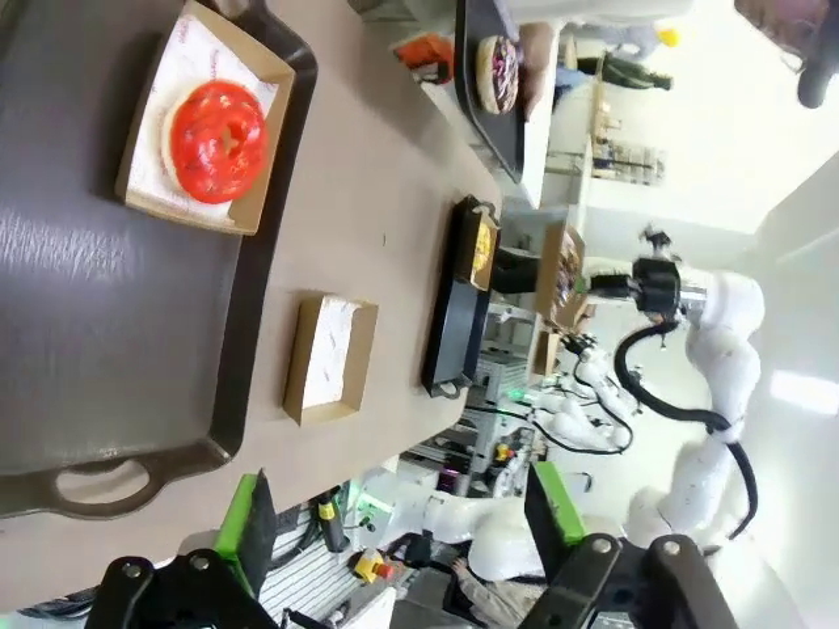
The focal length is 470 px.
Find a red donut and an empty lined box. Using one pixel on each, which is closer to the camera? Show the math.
Red donut: at (216, 138), depth ≈ 29.7 cm
Empty lined box: at (331, 358), depth ≈ 57.2 cm
Comparison: 29.7 < 57.2
Closer to the camera: red donut
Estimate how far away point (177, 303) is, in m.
0.343
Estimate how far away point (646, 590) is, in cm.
8.4
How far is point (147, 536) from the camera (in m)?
0.339
